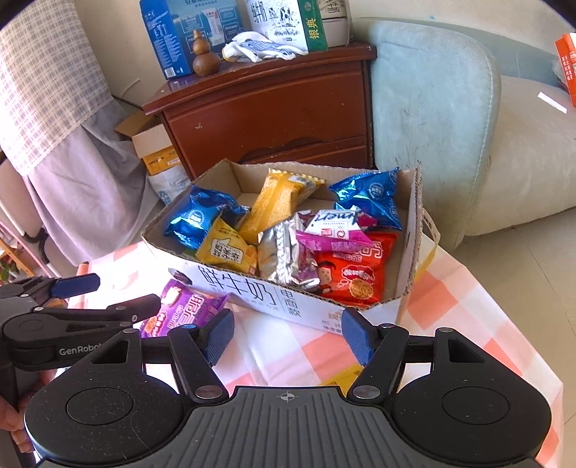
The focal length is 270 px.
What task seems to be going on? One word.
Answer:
Sorting
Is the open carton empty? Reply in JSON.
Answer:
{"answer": "no"}
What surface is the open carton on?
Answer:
A pink and white checked cloth
The box at (252, 291) — depth, in cm? No need to be exact. Return JSON.
Answer:
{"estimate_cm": 24}
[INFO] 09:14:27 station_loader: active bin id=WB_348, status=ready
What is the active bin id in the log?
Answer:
The active bin id is WB_348.
